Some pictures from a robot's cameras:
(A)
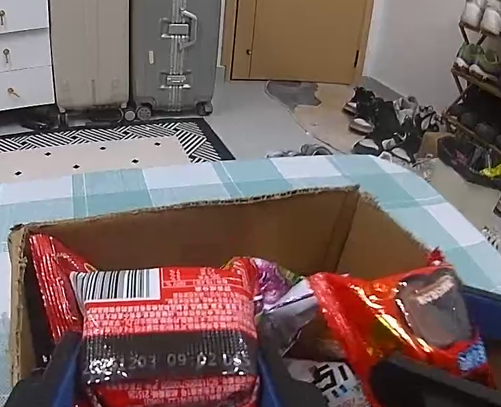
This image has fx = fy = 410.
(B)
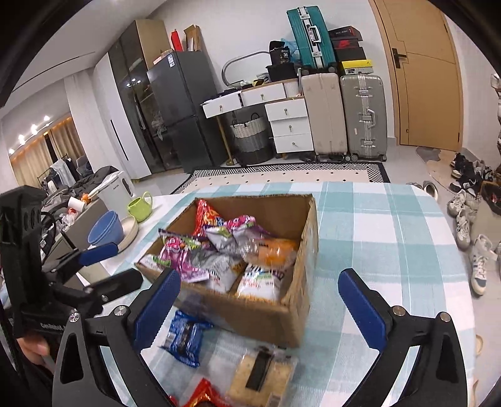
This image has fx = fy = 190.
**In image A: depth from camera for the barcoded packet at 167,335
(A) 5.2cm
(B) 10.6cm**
(B) 10.6cm

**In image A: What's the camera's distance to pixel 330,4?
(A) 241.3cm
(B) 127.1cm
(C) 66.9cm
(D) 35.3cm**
(A) 241.3cm

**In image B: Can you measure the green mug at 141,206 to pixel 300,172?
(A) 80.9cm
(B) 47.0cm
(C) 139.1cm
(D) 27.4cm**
(C) 139.1cm

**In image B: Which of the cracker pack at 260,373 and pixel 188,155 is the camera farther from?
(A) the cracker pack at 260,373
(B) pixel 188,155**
(B) pixel 188,155

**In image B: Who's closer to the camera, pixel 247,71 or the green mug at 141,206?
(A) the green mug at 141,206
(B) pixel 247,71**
(A) the green mug at 141,206

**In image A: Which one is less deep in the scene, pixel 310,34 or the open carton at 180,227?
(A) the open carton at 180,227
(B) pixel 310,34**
(A) the open carton at 180,227

